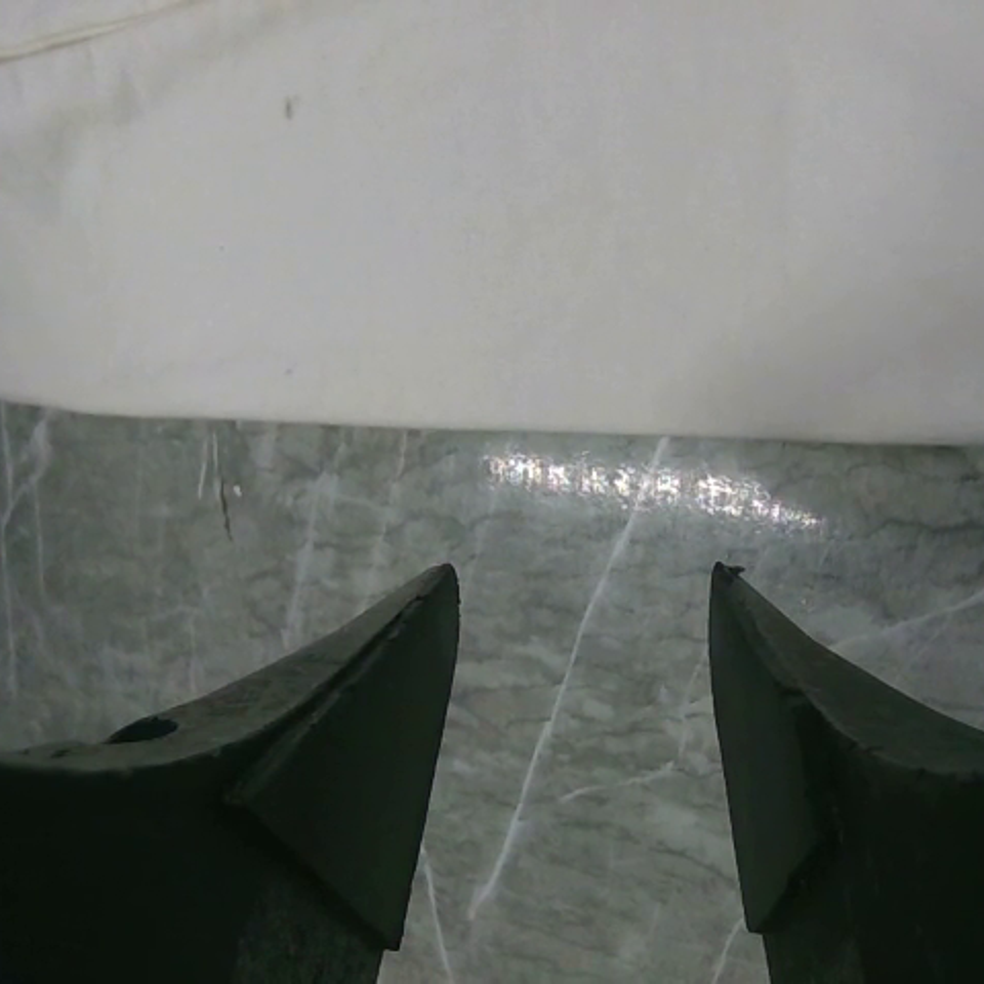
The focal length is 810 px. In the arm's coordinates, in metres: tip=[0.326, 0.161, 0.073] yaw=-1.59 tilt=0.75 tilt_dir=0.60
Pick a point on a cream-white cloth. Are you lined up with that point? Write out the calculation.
Cream-white cloth: pixel (841, 220)
Spot straight below the gripper: (707, 502)
Offset right in the image ≈ 0.029 m
Offset up in the image ≈ 0.066 m
Image right, in the arm's axes = (cos(yaw), sin(yaw)) = (cos(-1.59), sin(-1.59)) = (-0.019, -1.000)
Image up, in the arm's axes = (-sin(yaw), cos(yaw)) = (1.000, -0.019)
Move = offset right · image right + offset up · image up = 0.029 · (-0.019, -1.000) + 0.066 · (1.000, -0.019) = (0.065, -0.030) m
New position = tip + move = (0.326, 0.161) + (0.065, -0.030) = (0.391, 0.131) m
Distance to move = √(0.065² + (-0.030)²) = 0.072 m
Lined up (within 0.02 m)? 0.072 ≥ 0.02, so no
